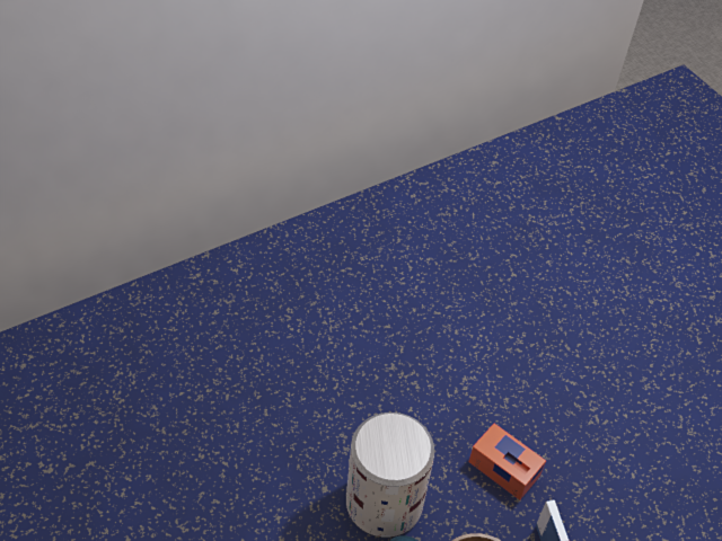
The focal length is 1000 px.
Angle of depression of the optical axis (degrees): 50
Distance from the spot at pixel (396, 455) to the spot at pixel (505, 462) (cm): 14
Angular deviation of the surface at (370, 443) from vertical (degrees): 90
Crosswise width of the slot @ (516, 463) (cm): 1
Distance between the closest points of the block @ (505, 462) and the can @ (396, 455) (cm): 6
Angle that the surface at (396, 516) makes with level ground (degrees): 90
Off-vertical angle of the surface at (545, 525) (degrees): 0
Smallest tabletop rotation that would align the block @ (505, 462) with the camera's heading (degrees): 53
